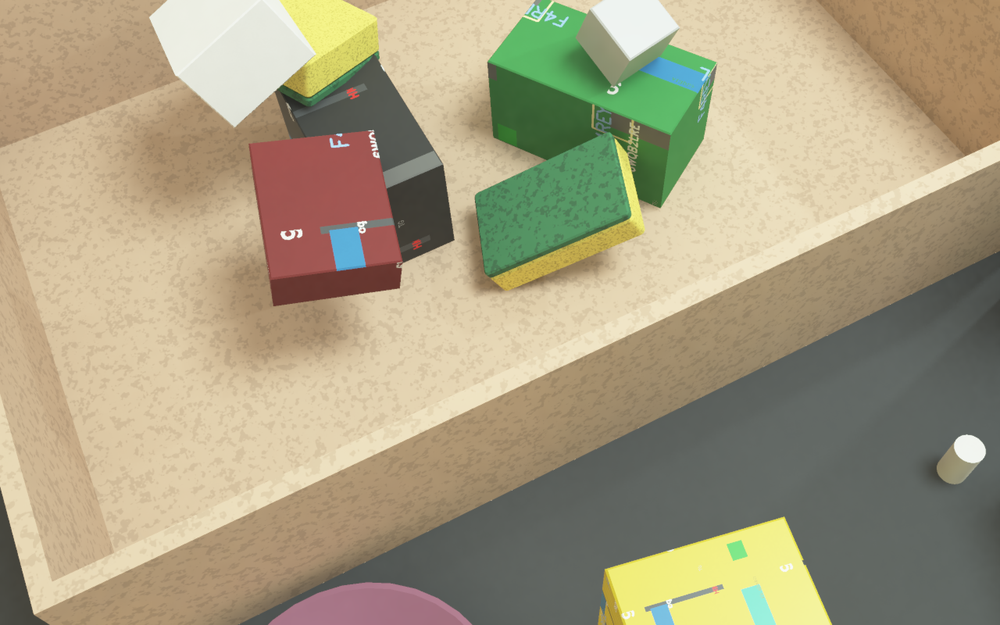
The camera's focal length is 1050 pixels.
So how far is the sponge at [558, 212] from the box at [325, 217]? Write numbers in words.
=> Six inches
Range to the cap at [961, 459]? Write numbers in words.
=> Twenty-two inches
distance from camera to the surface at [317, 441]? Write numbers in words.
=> Twenty-four inches
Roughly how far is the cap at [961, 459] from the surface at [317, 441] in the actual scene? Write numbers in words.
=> Fourteen inches
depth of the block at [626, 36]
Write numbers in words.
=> Twenty-four inches
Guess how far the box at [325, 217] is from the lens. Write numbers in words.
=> Twenty-two inches
